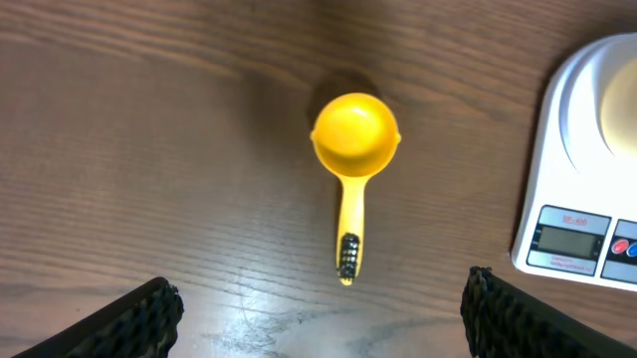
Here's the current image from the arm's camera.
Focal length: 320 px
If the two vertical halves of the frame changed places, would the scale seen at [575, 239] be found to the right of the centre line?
no
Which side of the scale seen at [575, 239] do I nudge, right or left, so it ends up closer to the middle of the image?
right
